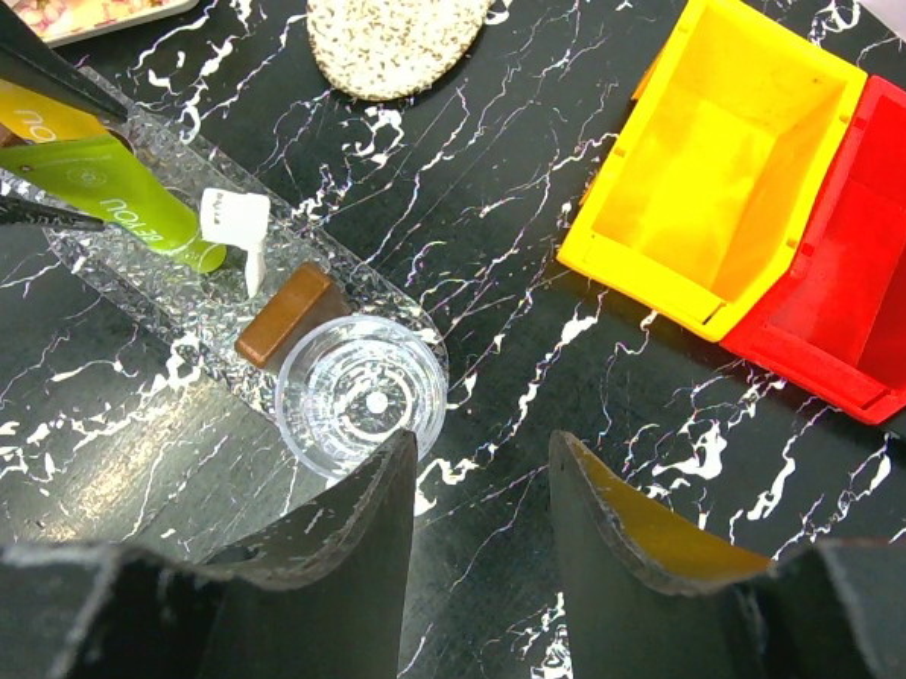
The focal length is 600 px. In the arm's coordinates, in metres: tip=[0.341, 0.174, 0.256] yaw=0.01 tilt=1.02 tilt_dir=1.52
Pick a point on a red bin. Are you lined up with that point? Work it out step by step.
Red bin: at (867, 322)
Going straight down, the gripper lands at: (451, 456)
Offset right in the picture ≈ 0.299 m
Offset up in the picture ≈ 0.094 m
Picture right, in the arm's axes = (cos(yaw), sin(yaw)) = (cos(0.01), sin(0.01)) = (1.000, 0.010)
Picture up, in the arm's axes = (-sin(yaw), cos(yaw)) = (-0.010, 1.000)
Move = offset right · picture right + offset up · picture up = 0.299 · (1.000, 0.010) + 0.094 · (-0.010, 1.000) = (0.298, 0.097) m
Target = tip + move = (0.341, 0.174) + (0.298, 0.097) = (0.639, 0.271) m
Length of the move = √(0.298² + 0.097²) = 0.313 m
Lined up (within 0.02 m)? 0.313 ≥ 0.02, so no
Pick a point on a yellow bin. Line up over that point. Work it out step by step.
Yellow bin: at (693, 213)
Going straight down, the gripper lands at: (451, 456)
Offset right in the picture ≈ 0.171 m
Offset up in the picture ≈ 0.170 m
Picture right, in the arm's axes = (cos(yaw), sin(yaw)) = (cos(0.01), sin(0.01)) = (1.000, 0.010)
Picture up, in the arm's axes = (-sin(yaw), cos(yaw)) = (-0.010, 1.000)
Move = offset right · picture right + offset up · picture up = 0.171 · (1.000, 0.010) + 0.170 · (-0.010, 1.000) = (0.169, 0.172) m
Target = tip + move = (0.341, 0.174) + (0.169, 0.172) = (0.510, 0.346) m
Length of the move = √(0.169² + 0.172²) = 0.241 m
Lined up before moving (within 0.02 m)? 0.241 ≥ 0.02, so no
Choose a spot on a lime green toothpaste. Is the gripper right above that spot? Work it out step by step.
Lime green toothpaste: at (93, 173)
Going straight down, the gripper lands at: (451, 456)
Offset right in the picture ≈ -0.152 m
Offset up in the picture ≈ 0.114 m
Picture right, in the arm's axes = (cos(yaw), sin(yaw)) = (cos(0.01), sin(0.01)) = (1.000, 0.010)
Picture up, in the arm's axes = (-sin(yaw), cos(yaw)) = (-0.010, 1.000)
Move = offset right · picture right + offset up · picture up = -0.152 · (1.000, 0.010) + 0.114 · (-0.010, 1.000) = (-0.153, 0.112) m
Target = tip + move = (0.341, 0.174) + (-0.153, 0.112) = (0.188, 0.286) m
Length of the move = √((-0.153)² + 0.112²) = 0.190 m
Lined up (within 0.02 m)? 0.190 ≥ 0.02, so no
